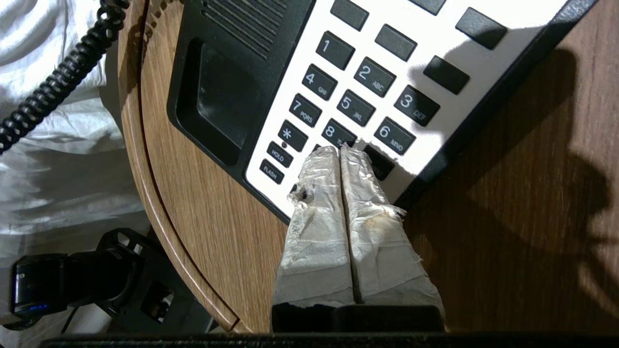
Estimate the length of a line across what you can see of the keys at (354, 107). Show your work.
Actual size ≈ 1.4 cm
Endpoints: (341, 98), (369, 118)
Apparent size = √((369 - 341)² + (118 - 98)²) = 34 px
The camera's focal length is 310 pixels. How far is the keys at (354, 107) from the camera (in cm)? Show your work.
Depth = focal length · actual size / apparent size = 310 · 1.4 / 34 = 12.8 cm
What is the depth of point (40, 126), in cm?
38.1
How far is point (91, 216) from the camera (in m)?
0.56
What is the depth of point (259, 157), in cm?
16.9
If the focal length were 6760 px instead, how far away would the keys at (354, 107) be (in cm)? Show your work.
Depth = focal length · actual size / apparent size = 6760 · 1.4 / 34 = 278.4 cm
